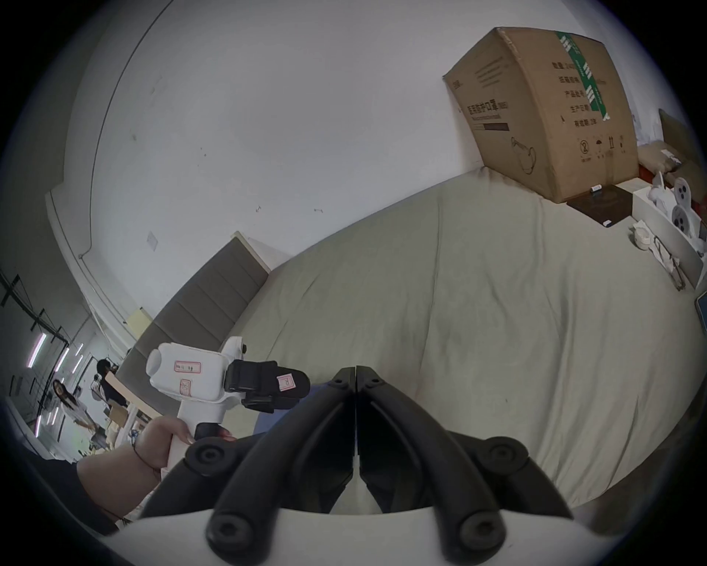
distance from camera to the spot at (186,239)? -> Along the camera's viewing axis, the spot at (186,239) is 140.2 cm out.
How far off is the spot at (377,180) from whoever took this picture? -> Looking through the camera, the spot at (377,180) is about 99.2 cm away.
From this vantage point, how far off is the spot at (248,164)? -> The estimated depth of the spot at (248,164) from the camera is 99.8 cm.
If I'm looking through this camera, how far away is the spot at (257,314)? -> The spot at (257,314) has a depth from the camera of 91.5 cm.
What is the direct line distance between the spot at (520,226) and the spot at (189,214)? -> Measured in 3D, the distance from the spot at (520,226) to the spot at (189,214) is 193.6 cm.
